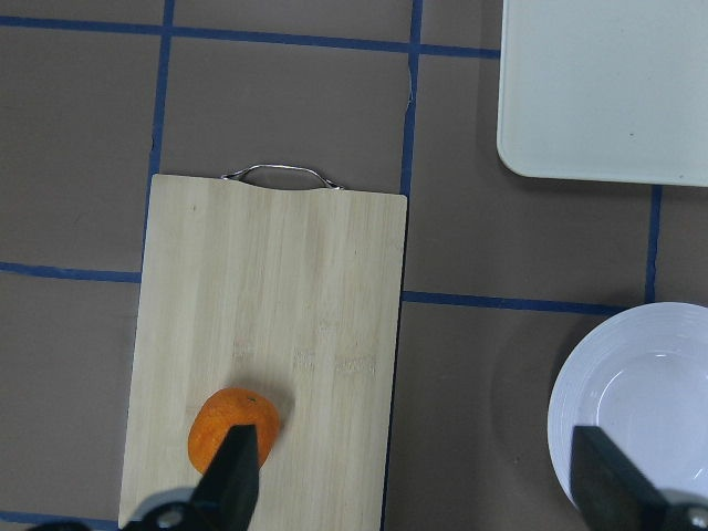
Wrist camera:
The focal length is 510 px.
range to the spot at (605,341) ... 0.462 m
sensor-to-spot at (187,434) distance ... 0.481 m
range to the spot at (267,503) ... 0.481 m
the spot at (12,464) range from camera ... 0.495 m
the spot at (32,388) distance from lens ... 0.495 m
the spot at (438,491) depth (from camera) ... 0.491 m
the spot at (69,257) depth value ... 0.497 m
